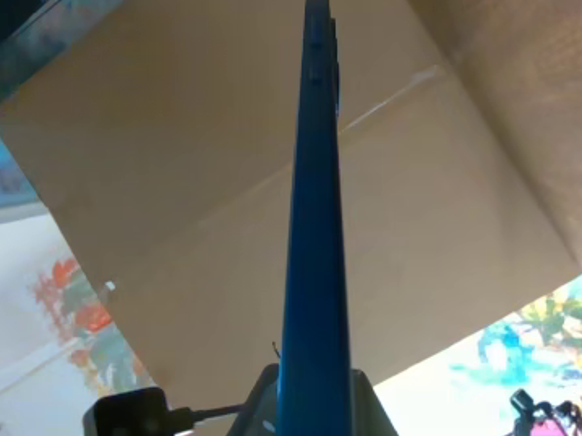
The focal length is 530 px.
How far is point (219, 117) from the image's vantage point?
0.910 meters

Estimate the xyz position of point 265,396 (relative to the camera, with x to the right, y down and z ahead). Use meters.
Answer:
(-0.004, 0.026, 0.079)

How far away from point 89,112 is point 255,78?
1.077ft

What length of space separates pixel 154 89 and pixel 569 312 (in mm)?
2168

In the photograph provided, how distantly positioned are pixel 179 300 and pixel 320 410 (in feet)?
3.123

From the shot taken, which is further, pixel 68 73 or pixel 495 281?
pixel 68 73

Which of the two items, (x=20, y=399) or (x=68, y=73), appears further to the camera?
(x=20, y=399)

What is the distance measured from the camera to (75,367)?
9.078 feet

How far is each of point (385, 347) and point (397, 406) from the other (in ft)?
6.222

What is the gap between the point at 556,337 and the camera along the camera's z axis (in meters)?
2.367

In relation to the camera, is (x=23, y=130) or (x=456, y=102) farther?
(x=23, y=130)

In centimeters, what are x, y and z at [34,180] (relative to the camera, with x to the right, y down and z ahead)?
(-49.5, -7.3, 105.2)

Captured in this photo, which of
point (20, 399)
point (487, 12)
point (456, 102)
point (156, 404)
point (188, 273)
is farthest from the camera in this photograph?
point (20, 399)

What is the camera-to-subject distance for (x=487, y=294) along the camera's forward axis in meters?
0.837

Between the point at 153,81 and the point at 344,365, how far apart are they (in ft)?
3.079

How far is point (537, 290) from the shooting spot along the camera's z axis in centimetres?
81.7

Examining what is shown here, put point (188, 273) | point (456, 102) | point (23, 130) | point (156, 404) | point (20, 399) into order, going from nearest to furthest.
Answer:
point (156, 404), point (456, 102), point (188, 273), point (23, 130), point (20, 399)

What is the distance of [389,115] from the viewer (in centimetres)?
83.2

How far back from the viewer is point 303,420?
0.209 ft

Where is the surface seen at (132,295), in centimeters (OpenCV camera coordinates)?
(-29.6, 14.5, 101.5)

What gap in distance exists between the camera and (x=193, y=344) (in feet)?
3.238

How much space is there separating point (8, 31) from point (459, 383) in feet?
7.625

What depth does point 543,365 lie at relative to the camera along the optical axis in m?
2.397
